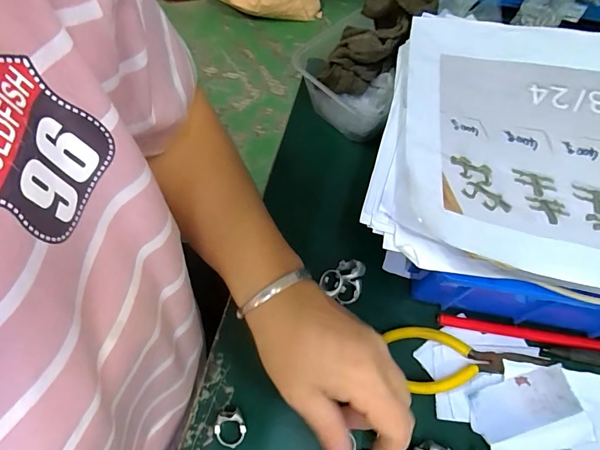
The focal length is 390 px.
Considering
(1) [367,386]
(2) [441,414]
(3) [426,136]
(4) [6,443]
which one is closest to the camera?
(4) [6,443]

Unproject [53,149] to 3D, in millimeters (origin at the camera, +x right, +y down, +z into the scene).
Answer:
(-99, -30, 152)

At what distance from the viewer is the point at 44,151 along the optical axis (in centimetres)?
14.8

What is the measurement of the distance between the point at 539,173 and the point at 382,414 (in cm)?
17.7

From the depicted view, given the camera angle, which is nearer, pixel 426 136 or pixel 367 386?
pixel 367 386

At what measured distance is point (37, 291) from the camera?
0.470ft

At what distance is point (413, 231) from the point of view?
24.2cm

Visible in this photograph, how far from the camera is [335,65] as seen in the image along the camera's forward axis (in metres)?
0.351

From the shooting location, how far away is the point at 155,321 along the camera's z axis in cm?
22.1

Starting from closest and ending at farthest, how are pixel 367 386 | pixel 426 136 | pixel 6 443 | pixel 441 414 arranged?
pixel 6 443 → pixel 367 386 → pixel 426 136 → pixel 441 414

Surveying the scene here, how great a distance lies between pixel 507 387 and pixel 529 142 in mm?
172

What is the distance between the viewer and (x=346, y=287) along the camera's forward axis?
319 mm

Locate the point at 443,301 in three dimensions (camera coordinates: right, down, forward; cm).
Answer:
(11.2, 6.0, 31.4)

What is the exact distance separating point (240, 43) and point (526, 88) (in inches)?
62.10

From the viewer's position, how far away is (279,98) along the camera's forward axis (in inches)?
56.59

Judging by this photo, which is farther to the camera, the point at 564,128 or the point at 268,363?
the point at 564,128

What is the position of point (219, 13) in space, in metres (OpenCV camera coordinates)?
(-0.367, -0.949, 1.763)

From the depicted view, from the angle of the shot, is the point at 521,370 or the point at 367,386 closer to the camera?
the point at 367,386

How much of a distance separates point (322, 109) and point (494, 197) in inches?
7.89

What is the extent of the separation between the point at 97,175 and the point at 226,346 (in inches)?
7.05

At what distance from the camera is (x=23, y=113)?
0.138 m

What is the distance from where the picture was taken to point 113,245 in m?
0.187

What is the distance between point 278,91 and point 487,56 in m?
1.233
